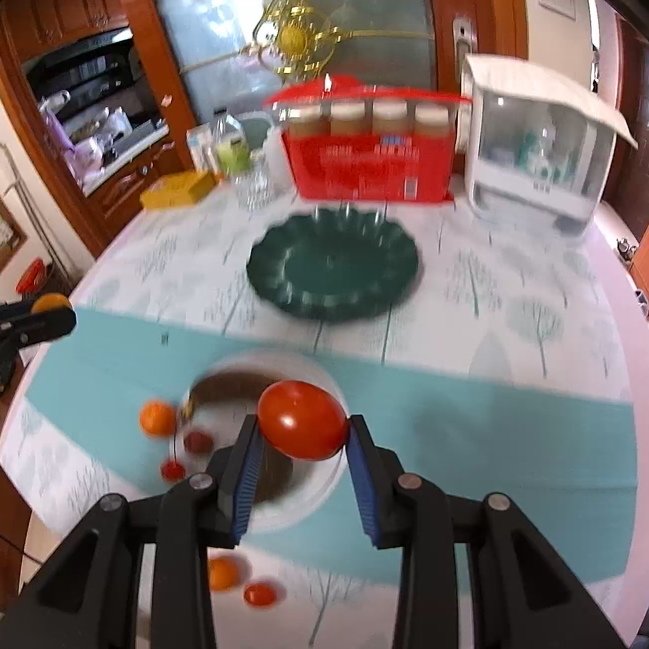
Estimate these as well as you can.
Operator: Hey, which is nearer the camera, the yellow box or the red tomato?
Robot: red tomato
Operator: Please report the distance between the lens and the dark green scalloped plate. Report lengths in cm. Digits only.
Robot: 42.7
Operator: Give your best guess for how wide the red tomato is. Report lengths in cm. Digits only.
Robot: 3.5
